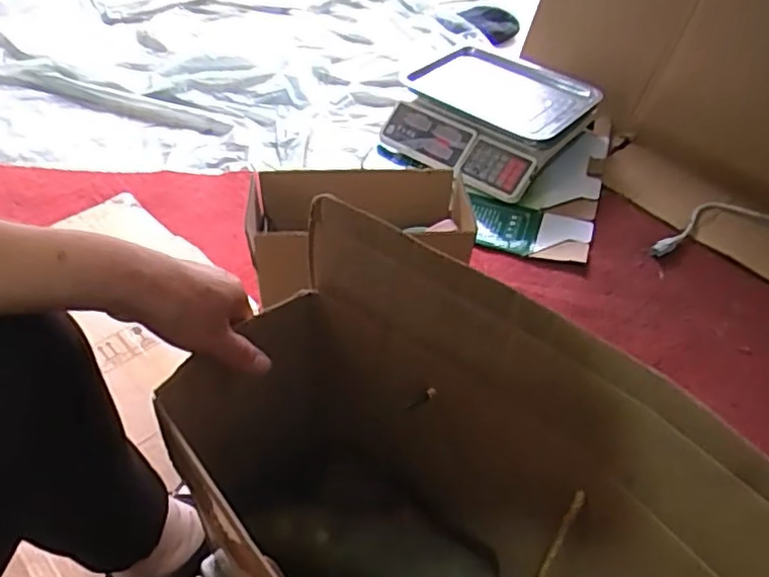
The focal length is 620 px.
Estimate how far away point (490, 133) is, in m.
1.217
